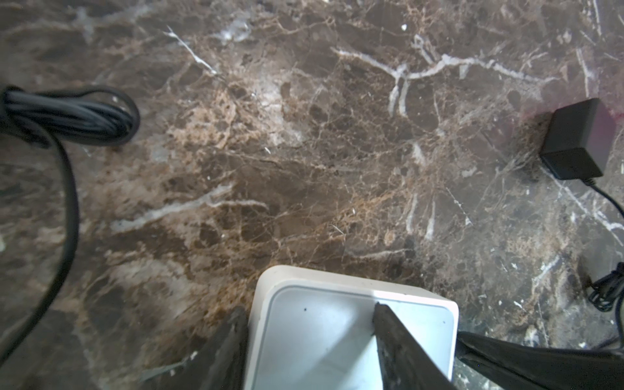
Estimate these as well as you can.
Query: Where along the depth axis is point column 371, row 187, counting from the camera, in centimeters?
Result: 12.6 centimeters
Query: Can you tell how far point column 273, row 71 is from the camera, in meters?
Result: 0.110 meters
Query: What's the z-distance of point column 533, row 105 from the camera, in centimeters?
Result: 18.3 centimeters
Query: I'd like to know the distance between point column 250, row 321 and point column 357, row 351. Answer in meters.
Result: 0.047 meters
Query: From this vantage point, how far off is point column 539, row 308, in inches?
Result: 6.8 inches
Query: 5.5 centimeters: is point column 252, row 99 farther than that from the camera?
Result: yep
